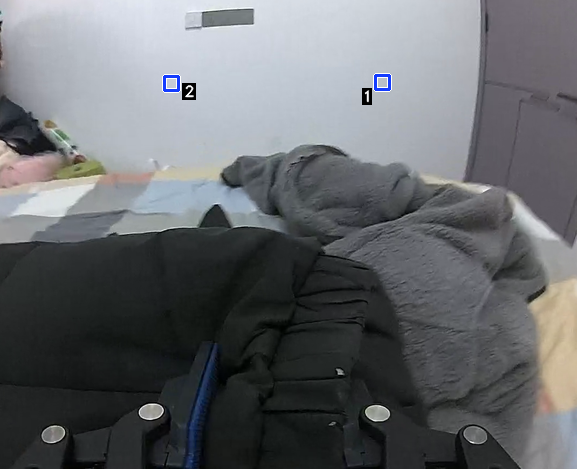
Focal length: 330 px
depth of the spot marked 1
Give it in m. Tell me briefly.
Approximately 1.50m.
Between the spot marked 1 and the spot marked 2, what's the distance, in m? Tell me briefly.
roughly 1.04m
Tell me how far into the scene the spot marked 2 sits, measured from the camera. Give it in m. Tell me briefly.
Maybe 1.45m.
